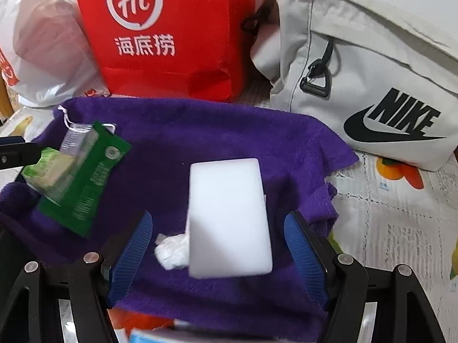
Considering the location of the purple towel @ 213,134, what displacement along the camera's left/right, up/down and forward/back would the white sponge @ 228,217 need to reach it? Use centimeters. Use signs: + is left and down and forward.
+1.1, -6.3, +11.7
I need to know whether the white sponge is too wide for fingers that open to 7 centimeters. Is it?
No.
